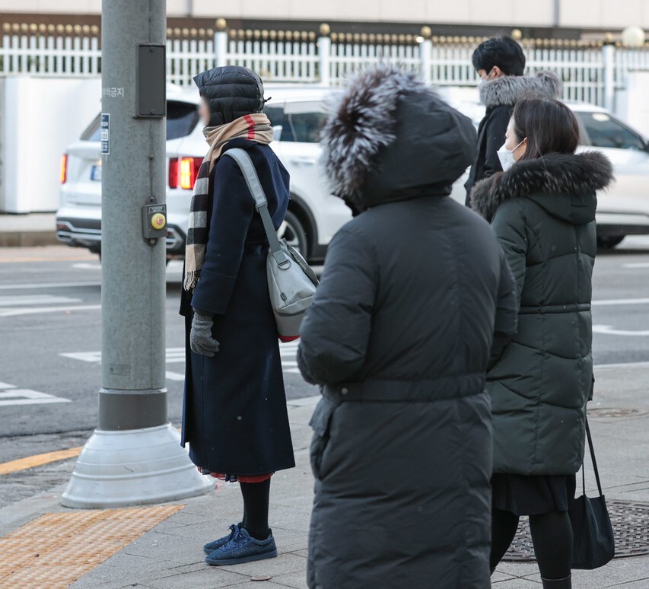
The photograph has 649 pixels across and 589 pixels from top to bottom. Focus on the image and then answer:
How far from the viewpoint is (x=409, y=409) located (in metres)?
5.66

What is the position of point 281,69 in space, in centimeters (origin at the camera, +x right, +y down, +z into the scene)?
(-81, -429, 4709)

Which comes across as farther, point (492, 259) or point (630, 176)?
point (630, 176)

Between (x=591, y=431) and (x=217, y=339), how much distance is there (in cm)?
449

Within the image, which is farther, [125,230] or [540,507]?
[125,230]

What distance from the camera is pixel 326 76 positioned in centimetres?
4727

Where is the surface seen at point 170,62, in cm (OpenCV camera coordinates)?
(-280, -420, 4471)

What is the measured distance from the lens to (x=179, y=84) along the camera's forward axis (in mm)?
45008

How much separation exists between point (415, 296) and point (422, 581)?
65 centimetres

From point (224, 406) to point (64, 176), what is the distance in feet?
55.8

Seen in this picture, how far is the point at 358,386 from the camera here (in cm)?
567

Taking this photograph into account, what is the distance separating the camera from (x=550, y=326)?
7.40 metres

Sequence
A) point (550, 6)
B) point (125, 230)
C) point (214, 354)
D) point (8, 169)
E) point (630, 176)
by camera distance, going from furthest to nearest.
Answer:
point (550, 6)
point (8, 169)
point (630, 176)
point (125, 230)
point (214, 354)

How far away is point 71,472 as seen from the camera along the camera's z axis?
12.6 metres

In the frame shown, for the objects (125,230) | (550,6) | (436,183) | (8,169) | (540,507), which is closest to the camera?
(436,183)

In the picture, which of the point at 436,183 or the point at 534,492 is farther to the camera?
the point at 534,492

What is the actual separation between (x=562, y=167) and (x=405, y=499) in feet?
6.79

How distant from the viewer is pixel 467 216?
19.4ft

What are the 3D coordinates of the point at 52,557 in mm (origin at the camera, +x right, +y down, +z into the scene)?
(-1033, 999, 9377)

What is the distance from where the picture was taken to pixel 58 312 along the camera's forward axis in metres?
22.5

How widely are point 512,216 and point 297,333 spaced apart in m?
1.80

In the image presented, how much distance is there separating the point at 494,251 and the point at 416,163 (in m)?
0.41

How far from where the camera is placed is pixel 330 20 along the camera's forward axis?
53.0 m
